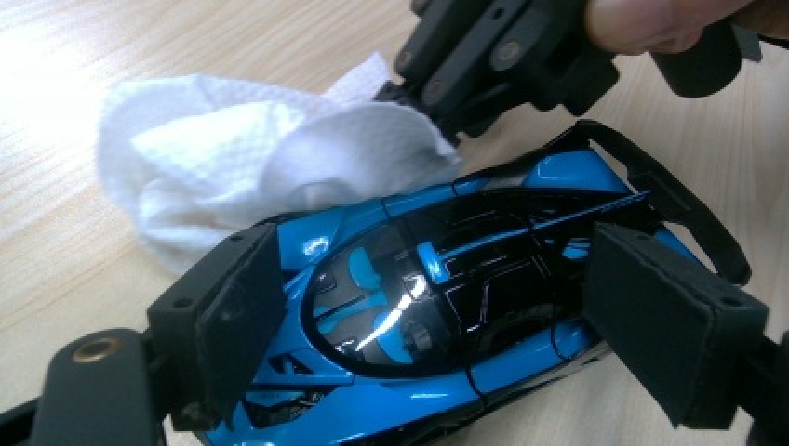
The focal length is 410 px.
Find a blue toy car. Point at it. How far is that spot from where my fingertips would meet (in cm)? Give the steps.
Where the fingertips would meet: at (429, 249), depth ≈ 11.4 cm
Blue toy car: at (434, 326), depth ≈ 9.5 cm
Ahead = object depth - fingertip depth = 9.5 - 11.4 = -1.9 cm
Right of the fingertips ≈ 0.0 cm
Down from the fingertips ≈ 1.7 cm
Straight-line distance = sqrt(ahead^2 + right^2 + down^2) = sqrt((-1.9)^2 + 0.0^2 + 1.7^2) = 2.5 cm
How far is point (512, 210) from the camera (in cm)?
11.2
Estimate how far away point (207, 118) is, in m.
0.104
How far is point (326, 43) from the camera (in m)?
0.212
